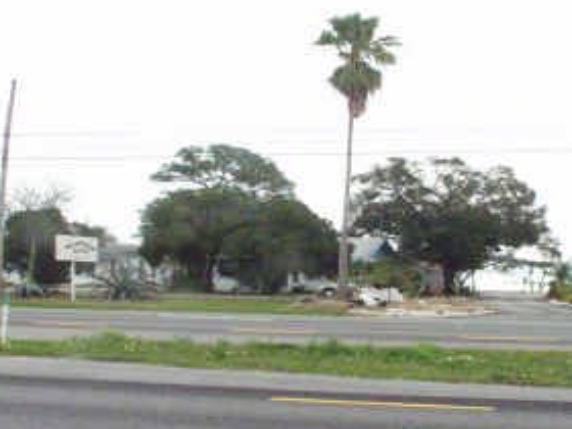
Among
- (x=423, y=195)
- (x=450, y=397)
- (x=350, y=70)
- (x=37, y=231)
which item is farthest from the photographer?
(x=423, y=195)

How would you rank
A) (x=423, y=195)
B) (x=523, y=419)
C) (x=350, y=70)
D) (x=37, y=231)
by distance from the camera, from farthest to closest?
(x=423, y=195) > (x=37, y=231) > (x=350, y=70) > (x=523, y=419)

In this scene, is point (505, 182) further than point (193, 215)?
Yes

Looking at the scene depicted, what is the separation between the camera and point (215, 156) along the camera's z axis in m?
62.4

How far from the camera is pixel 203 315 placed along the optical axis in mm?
27699

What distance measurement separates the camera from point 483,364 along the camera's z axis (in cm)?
1282

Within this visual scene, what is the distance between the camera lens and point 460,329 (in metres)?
22.8

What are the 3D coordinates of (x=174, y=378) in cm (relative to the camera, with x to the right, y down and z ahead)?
(-168, 250, 1125)

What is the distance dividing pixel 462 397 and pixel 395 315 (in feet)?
70.1

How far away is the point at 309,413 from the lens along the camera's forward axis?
8334mm

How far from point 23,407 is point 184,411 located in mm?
1852

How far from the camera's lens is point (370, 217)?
66838mm

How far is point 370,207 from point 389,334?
46.2m

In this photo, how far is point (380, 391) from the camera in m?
10.2

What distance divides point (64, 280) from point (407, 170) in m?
31.2

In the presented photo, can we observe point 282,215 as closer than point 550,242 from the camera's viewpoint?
Yes

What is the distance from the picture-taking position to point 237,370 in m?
12.2

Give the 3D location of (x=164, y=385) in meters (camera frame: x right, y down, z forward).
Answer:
(-1.73, 2.45, 10.63)

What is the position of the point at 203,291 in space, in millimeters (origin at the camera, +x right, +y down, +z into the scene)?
(-6335, 5966, 57582)

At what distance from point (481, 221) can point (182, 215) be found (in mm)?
25683

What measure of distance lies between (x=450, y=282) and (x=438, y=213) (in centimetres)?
708

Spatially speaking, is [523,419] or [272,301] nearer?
[523,419]

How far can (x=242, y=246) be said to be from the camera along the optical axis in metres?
54.2
